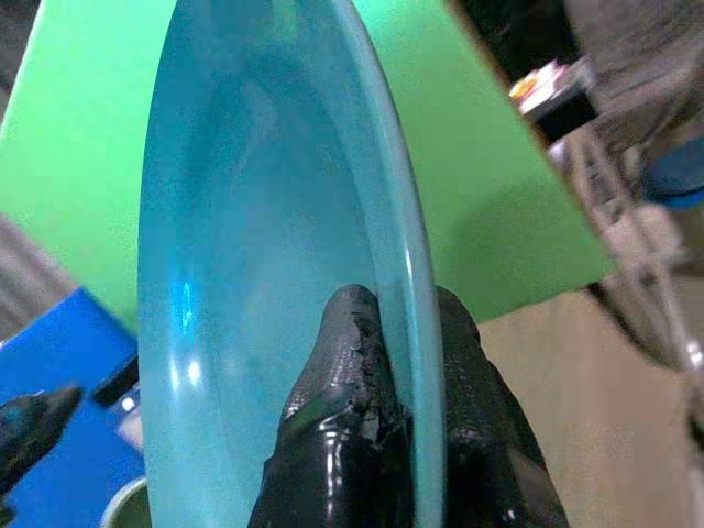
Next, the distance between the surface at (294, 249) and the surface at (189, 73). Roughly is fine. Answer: 70 mm.
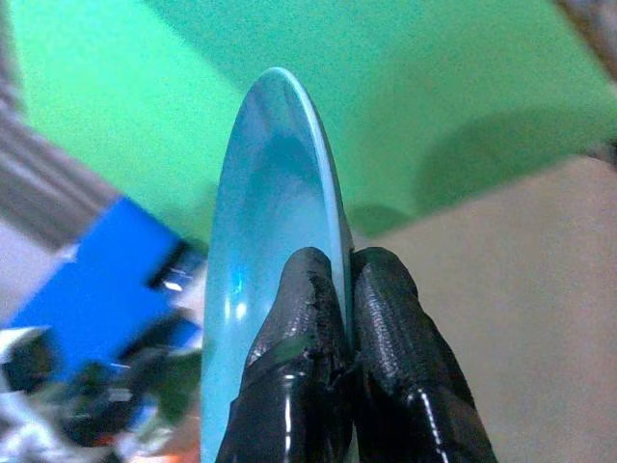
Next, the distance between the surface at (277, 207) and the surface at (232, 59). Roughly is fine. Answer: 216 mm.
